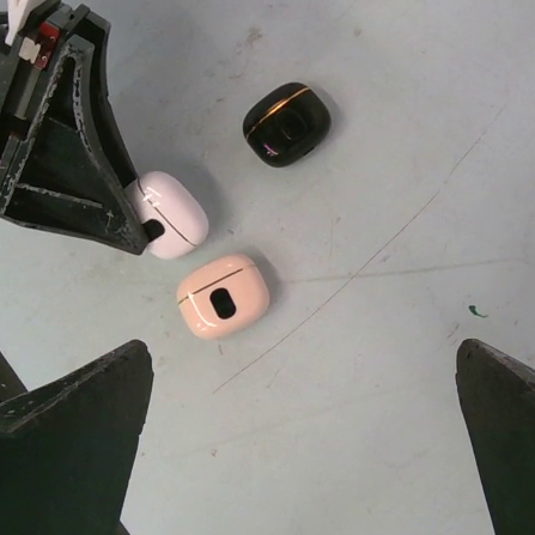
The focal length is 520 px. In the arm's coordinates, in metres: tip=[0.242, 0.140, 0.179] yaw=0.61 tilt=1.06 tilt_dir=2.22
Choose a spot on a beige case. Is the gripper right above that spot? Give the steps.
Beige case: at (230, 274)
Going straight down, the gripper lands at: (325, 365)
Error right in the picture ~ -0.054 m
Error up in the picture ~ 0.054 m
Picture right, in the arm's axes = (cos(yaw), sin(yaw)) = (cos(0.61), sin(0.61)) = (0.820, 0.573)
Picture up, in the arm's axes = (-sin(yaw), cos(yaw)) = (-0.573, 0.820)
Move = error right * picture right + error up * picture up = -0.054 * (0.820, 0.573) + 0.054 * (-0.573, 0.820) = (-0.075, 0.013) m
Goal = tip + move = (0.242, 0.140) + (-0.075, 0.013) = (0.167, 0.153) m
Distance to move = sqrt((-0.075)**2 + 0.013**2) = 0.076 m
Lined up (within 0.02 m)? 0.076 >= 0.02, so no
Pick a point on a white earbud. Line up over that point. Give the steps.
White earbud: at (174, 218)
Going straight down, the gripper lands at: (325, 365)
Error right in the picture ~ -0.086 m
Error up in the picture ~ 0.086 m
Picture right, in the arm's axes = (cos(yaw), sin(yaw)) = (cos(0.61), sin(0.61)) = (0.820, 0.573)
Picture up, in the arm's axes = (-sin(yaw), cos(yaw)) = (-0.573, 0.820)
Move = error right * picture right + error up * picture up = -0.086 * (0.820, 0.573) + 0.086 * (-0.573, 0.820) = (-0.120, 0.021) m
Goal = tip + move = (0.242, 0.140) + (-0.120, 0.021) = (0.122, 0.161) m
Distance to move = sqrt((-0.120)**2 + 0.021**2) = 0.122 m
Already lined up (within 0.02 m)? 0.122 >= 0.02, so no
